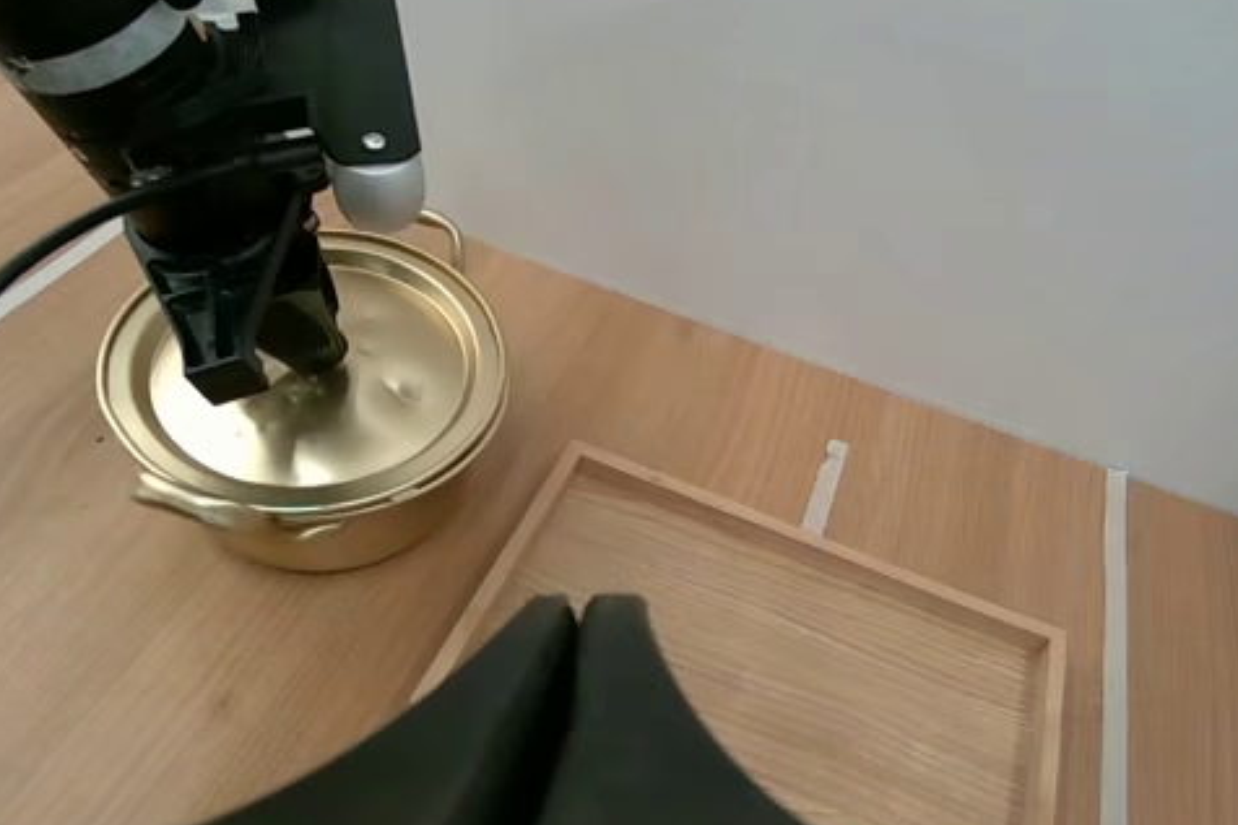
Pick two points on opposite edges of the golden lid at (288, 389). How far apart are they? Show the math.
Physical size ≈ 16.5 cm
Opposite edges: (125, 443), (496, 321)
Size in the image = √((496 - 125)² + (443 - 321)²) = 391 px
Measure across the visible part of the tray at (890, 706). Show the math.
Physical size ≈ 25.7 cm
Opposite edges: (507, 546), (1053, 822)
Size in the image = √((1053 - 507)² + (822 - 546)²) = 612 px
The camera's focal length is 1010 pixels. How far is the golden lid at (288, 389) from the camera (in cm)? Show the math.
Depth = focal length · physical size / size in the image = 1010 · 16.5 / 391 = 42.6 cm
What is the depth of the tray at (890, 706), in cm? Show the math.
Depth = focal length · physical size / size in the image = 1010 · 25.7 / 612 = 42.4 cm
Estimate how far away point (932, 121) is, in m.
0.50
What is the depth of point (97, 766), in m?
0.38
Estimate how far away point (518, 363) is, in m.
0.57
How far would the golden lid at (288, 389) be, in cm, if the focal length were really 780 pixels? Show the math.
Depth = focal length · physical size / size in the image = 780 · 16.5 / 391 = 32.9 cm
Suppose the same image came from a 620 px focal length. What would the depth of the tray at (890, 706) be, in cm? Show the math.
Depth = focal length · physical size / size in the image = 620 · 25.7 / 612 = 26.0 cm
